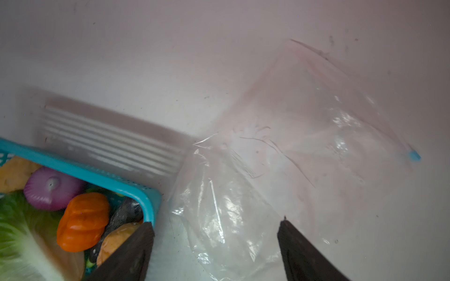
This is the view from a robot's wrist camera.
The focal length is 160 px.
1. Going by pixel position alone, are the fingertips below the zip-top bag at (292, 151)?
yes
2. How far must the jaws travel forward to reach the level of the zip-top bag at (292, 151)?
16.7 cm
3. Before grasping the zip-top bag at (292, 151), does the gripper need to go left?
no
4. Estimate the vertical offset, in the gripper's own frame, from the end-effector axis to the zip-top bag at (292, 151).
down: 4.8 cm
